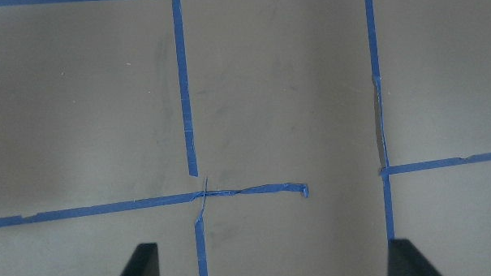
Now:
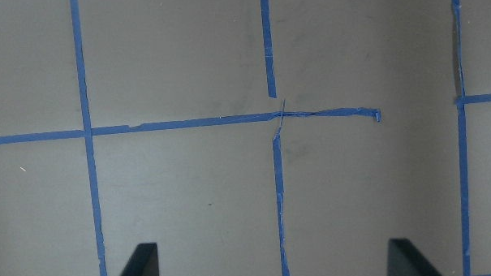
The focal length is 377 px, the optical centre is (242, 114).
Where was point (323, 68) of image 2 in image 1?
[247, 143]
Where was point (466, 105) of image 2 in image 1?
[390, 175]
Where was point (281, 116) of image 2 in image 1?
[203, 196]
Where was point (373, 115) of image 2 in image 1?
[301, 191]
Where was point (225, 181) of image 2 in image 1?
hidden
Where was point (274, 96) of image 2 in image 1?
[196, 174]
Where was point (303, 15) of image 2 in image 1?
[225, 87]
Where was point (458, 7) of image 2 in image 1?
[379, 79]
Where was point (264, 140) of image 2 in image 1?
[185, 223]
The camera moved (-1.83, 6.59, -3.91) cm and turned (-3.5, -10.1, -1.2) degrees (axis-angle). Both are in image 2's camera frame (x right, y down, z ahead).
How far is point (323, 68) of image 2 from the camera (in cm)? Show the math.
Match in image 1: (247, 143)
Lens distortion: small
With the camera's turn undone = (247, 143) rotated by (3.5, 10.1, 1.2) degrees = (314, 121)
Disparity in y = 121 − 68 = 53 px
Pixels from centre = 121 − 114 = 7 px
Depth = (focal length × move down − pixels from centre × move ahead) / disparity = (377 × 6.59 − 7 × (-3.91)) / 53 = (2484.43 − (-27.37)) / 53 = 2511.8 / 53 = 47.4 cm
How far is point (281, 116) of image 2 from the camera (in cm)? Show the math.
Match in image 1: (203, 196)
Lens distortion: small
With the camera's turn undone = (203, 196) rotated by (3.5, 10.1, 1.2) degrees = (268, 172)
Disparity in y = 172 − 116 = 56 px
Pixels from centre = 172 − 114 = 58 px
Depth = (focal length × move down − pixels from centre × move ahead) / disparity = (377 × 6.59 − 58 × (-3.91)) / 56 = (2484.43 − (-226.78)) / 56 = 2711.21 / 56 = 48.4 cm
